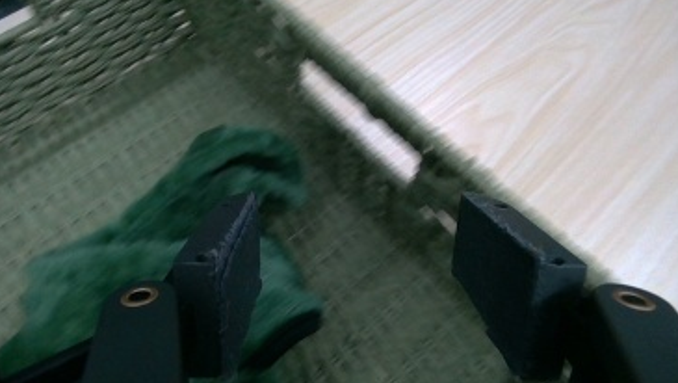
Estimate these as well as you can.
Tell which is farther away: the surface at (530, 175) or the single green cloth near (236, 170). Of the surface at (530, 175) and the single green cloth near (236, 170), the camera is farther from the surface at (530, 175).
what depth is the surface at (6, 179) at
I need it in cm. Seen from the camera, the surface at (6, 179) lies at a depth of 26.2 centimetres.
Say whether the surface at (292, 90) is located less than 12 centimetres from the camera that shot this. no
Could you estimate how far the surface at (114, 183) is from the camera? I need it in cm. Relative to the camera, the surface at (114, 183) sits at a depth of 26.4 centimetres.
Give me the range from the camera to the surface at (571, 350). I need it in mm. Measured from the camera, the surface at (571, 350) is 74 millimetres away.
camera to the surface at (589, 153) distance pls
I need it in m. Seen from the camera, the surface at (589, 153) lies at a depth of 0.291 metres.
